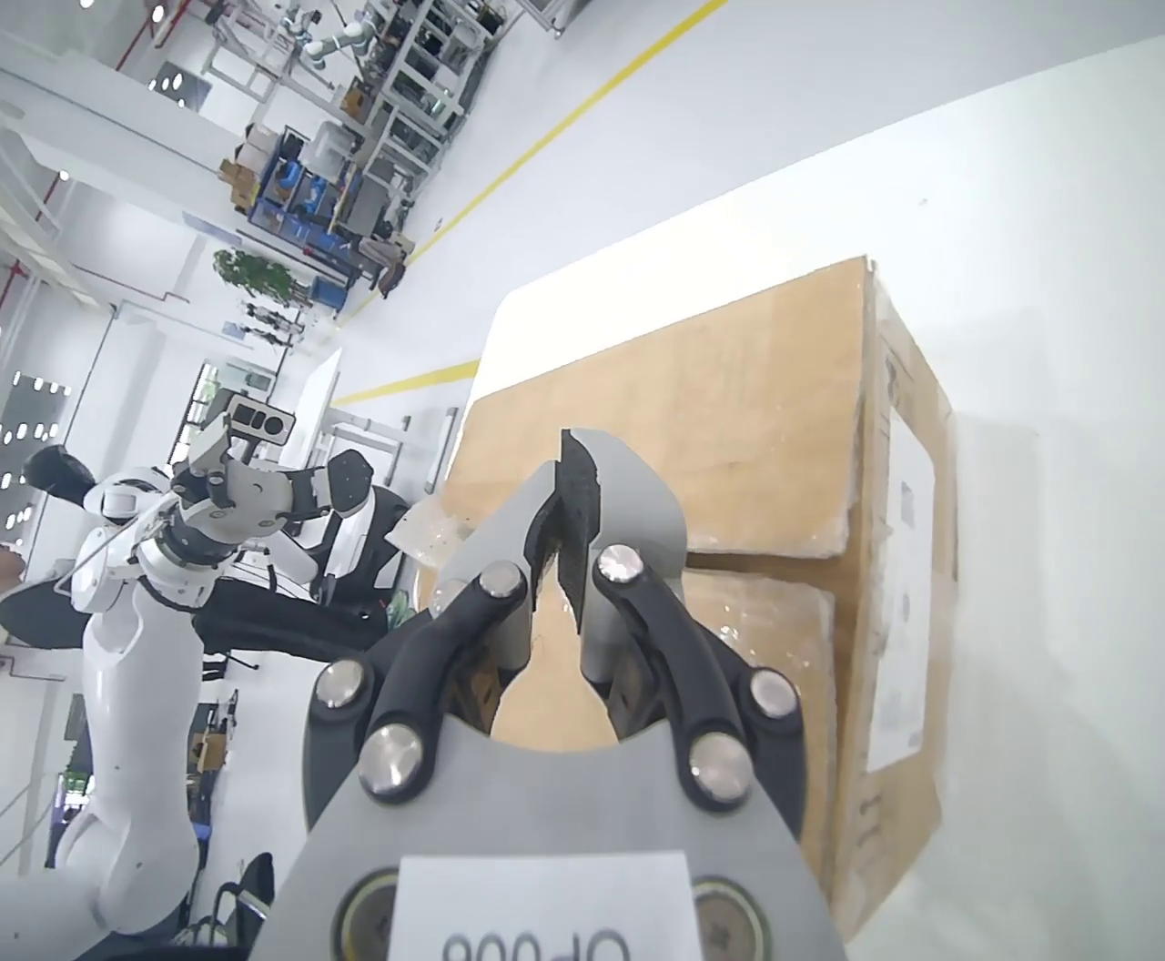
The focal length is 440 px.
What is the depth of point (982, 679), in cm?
21.0
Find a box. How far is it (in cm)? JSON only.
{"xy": [795, 419], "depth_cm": 15.8}
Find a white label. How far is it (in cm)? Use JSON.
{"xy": [899, 689], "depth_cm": 15.4}
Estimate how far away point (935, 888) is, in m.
0.20
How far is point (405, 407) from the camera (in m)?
2.95
